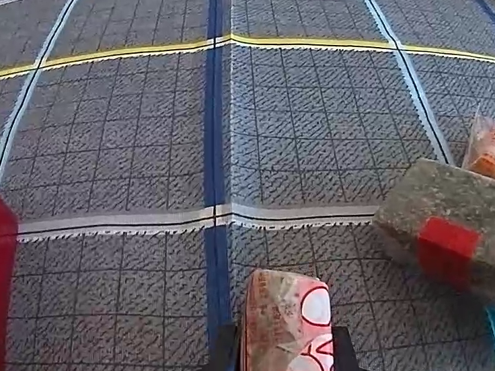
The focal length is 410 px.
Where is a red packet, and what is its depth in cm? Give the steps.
Location: (286, 352)
Edges: (241, 369), (333, 369)
Size in the image = 333 - 241 = 92 px
Real size: about 2.2 cm
Depth = focal length * real size / size in the image = 410 * 2.2 / 92 = 9.8 cm
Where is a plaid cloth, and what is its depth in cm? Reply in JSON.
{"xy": [192, 100], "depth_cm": 18.2}
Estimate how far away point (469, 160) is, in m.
0.160
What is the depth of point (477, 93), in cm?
20.5
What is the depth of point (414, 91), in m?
0.199
